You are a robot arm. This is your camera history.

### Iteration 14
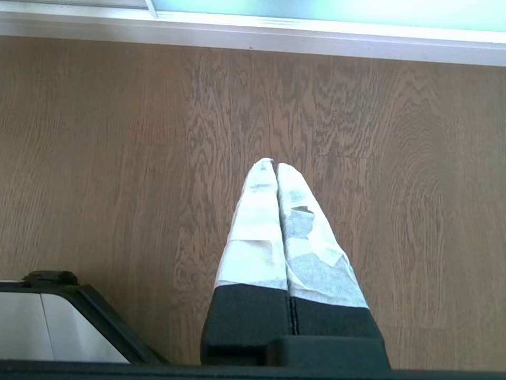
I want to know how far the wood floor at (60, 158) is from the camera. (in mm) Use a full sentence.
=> In camera coordinates, the wood floor at (60, 158) has a depth of 690 millimeters.
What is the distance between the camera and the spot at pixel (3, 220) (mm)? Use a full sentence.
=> The z-distance from the camera to the spot at pixel (3, 220) is 665 millimeters.

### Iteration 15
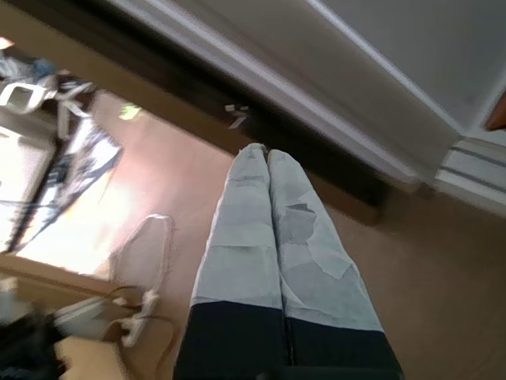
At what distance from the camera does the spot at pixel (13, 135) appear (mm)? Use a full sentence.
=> Along the camera's viewing axis, the spot at pixel (13, 135) is 3680 millimeters out.

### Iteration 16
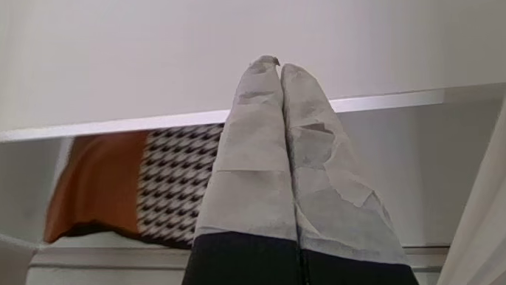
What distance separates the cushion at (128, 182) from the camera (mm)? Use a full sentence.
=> From the lens, the cushion at (128, 182) is about 713 millimeters away.
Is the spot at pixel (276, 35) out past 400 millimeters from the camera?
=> no
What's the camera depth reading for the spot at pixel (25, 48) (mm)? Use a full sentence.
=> The image puts the spot at pixel (25, 48) at a depth of 379 millimeters.
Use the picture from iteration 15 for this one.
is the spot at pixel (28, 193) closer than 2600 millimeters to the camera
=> no
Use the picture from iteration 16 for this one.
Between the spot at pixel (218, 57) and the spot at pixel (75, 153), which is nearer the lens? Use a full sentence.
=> Between the spot at pixel (75, 153) and the spot at pixel (218, 57), the one closer to the camera is the spot at pixel (218, 57).
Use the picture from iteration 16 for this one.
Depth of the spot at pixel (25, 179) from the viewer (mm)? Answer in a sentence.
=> The camera's distance to the spot at pixel (25, 179) comes out to 831 millimeters.
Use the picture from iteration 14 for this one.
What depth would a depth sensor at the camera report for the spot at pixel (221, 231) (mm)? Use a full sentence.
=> Measured from the camera, the spot at pixel (221, 231) is 681 millimeters away.
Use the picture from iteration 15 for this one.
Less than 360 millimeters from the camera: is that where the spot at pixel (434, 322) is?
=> no
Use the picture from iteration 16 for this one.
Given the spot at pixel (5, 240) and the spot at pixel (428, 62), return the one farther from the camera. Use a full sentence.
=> Comparing how far the spot at pixel (5, 240) and the spot at pixel (428, 62) are from the camera, the farther is the spot at pixel (5, 240).
